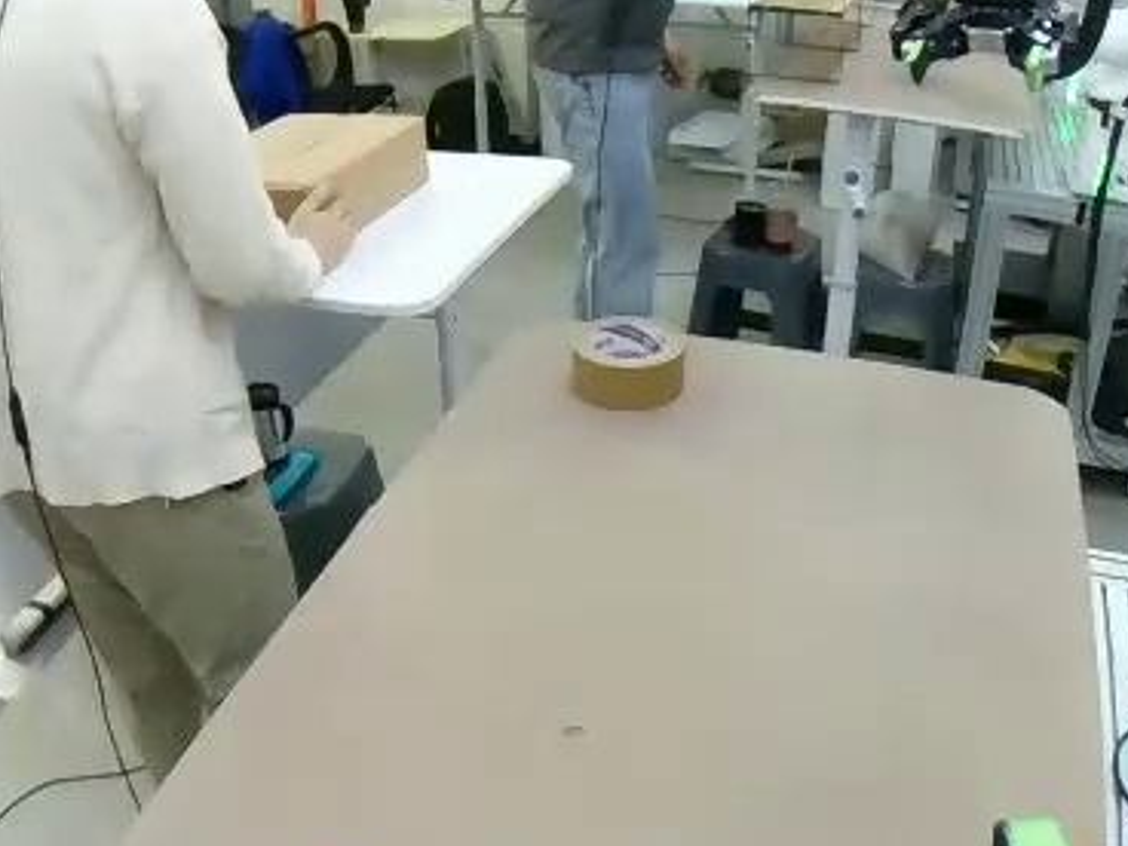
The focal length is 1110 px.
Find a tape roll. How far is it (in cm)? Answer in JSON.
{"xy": [626, 357], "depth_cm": 104.5}
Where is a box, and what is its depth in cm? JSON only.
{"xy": [369, 151], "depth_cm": 141.9}
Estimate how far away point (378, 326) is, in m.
3.161
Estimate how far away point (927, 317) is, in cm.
259.9
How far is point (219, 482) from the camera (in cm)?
115.6
